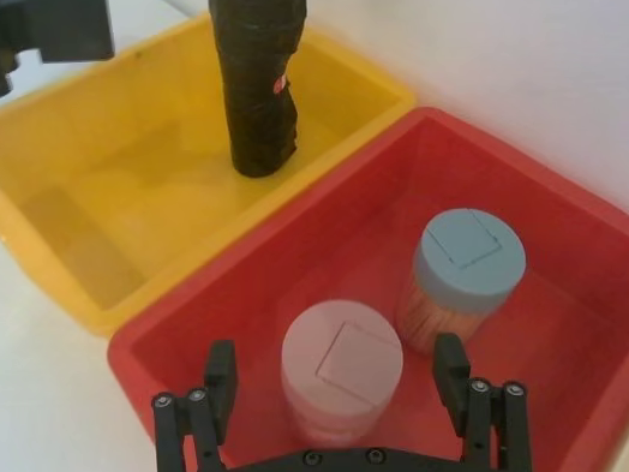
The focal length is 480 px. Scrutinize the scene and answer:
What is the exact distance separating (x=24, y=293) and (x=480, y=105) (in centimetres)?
31.6

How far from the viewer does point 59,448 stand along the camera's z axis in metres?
0.24

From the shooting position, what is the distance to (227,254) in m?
0.23

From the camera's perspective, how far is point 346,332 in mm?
197

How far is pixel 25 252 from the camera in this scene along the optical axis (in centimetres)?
22.9

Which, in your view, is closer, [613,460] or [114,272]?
[613,460]

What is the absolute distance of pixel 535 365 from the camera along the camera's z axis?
27.7cm

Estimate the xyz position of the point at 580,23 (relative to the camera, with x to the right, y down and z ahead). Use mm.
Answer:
(136, -109, 242)

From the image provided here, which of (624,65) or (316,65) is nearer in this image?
(624,65)

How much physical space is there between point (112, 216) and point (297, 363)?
20.3 centimetres

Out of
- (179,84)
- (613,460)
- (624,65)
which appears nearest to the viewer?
(613,460)

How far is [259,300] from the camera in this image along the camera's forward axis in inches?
10.80

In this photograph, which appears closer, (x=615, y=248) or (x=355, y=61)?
(x=615, y=248)

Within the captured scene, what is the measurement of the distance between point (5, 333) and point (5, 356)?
15 mm

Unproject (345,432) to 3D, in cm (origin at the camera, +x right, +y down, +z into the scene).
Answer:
(1.3, 8.3, 19.7)

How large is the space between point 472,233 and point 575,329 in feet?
0.40

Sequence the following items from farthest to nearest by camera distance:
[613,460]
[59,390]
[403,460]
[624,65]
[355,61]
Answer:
1. [355,61]
2. [59,390]
3. [624,65]
4. [613,460]
5. [403,460]

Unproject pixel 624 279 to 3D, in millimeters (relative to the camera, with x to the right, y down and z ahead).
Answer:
(176, 25, 267)

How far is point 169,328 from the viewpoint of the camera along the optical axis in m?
0.22

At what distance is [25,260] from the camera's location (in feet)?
0.75

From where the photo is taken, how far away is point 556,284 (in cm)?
30.5

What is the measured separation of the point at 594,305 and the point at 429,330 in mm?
120

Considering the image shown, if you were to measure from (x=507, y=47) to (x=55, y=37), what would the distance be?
244mm
